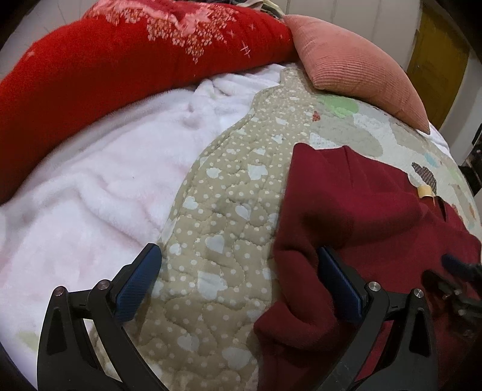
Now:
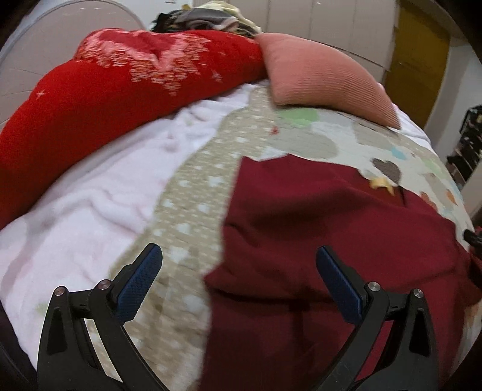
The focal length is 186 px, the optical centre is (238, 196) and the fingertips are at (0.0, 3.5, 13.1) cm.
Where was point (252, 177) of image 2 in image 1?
[313, 170]
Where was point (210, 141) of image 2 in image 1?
[245, 119]
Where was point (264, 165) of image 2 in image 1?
[324, 156]
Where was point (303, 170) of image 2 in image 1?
[362, 168]
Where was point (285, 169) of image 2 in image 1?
[345, 165]
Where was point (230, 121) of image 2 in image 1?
[264, 99]
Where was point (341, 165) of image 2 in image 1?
[392, 167]
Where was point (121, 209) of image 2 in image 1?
[118, 205]
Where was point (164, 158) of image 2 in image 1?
[182, 135]
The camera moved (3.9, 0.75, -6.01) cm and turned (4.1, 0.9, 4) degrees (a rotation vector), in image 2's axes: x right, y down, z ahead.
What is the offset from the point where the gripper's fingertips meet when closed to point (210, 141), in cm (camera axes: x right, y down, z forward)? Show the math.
Same point in image 1: (245, 119)
Lens distortion: small
Without the rotation = (245, 119) rotated by (-4.1, -0.9, -4) degrees = (237, 134)
Shift in x = 237 − 210 = 27 px
Pixels from centre = 237 − 238 = -1 px
Depth = (focal length × move right − pixels from centre × move ahead) ÷ shift = (186 × 3.9 − (-1) × (-6.01)) ÷ 27 = (725.4 − 6.01) ÷ 27 = 719.39 ÷ 27 = 26.6 cm
Right of the camera ≈ -4.1 cm
Down from the camera ≈ -8.2 cm
Offset = (right, down, depth) − fingertips = (-4.1, -8.2, 26.6) − (0.0, 3.5, 13.1) = (-4.1, -11.7, 13.5) cm
Would the fingertips close on that exact spot? no
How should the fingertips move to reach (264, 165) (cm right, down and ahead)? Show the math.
Same point in image 1: (324, 156)
Lens distortion: too large to triangulate
Estimated depth ≈ 21.8 cm
Right of the camera = (x − centre x) × depth ÷ focal length = (264 − 238) × 21.8 ÷ 186 = 3.0 cm
Down from the camera = (y − centre y) × depth ÷ focal length = (165 − 196) × 21.8 ÷ 186 = -3.6 cm
Offset = (right, down, depth) − fingertips = (3.0, -3.6, 21.8) − (0.0, 3.5, 13.1) = (3.0, -7.1, 8.7) cm
Would the fingertips close on that exact spot? no
